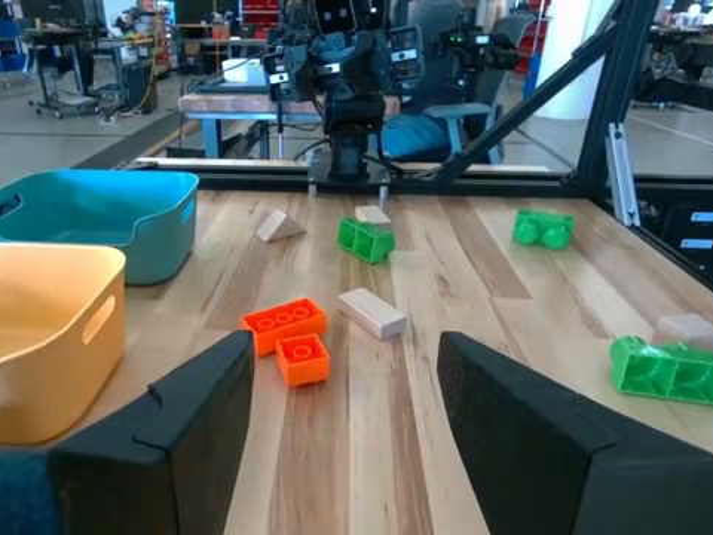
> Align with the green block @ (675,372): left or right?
right
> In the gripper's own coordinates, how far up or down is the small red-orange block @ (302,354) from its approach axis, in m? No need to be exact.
down: 0.13 m
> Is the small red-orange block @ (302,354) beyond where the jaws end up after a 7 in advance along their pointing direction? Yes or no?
yes
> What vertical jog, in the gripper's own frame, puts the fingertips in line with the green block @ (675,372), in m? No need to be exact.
down: 0.12 m
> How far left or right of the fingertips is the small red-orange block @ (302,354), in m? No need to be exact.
left: 0.02 m
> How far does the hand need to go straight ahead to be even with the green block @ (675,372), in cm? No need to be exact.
19 cm
